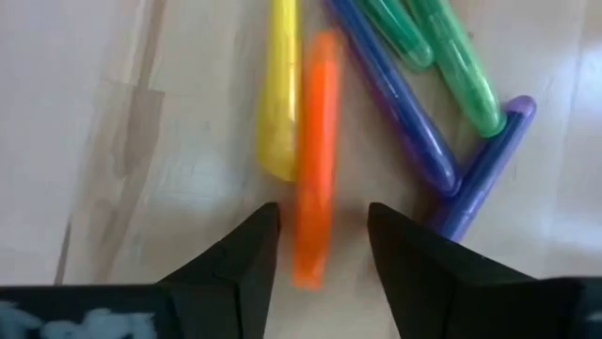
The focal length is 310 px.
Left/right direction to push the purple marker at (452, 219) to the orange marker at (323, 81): left.
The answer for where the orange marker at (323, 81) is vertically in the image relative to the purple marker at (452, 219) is up.
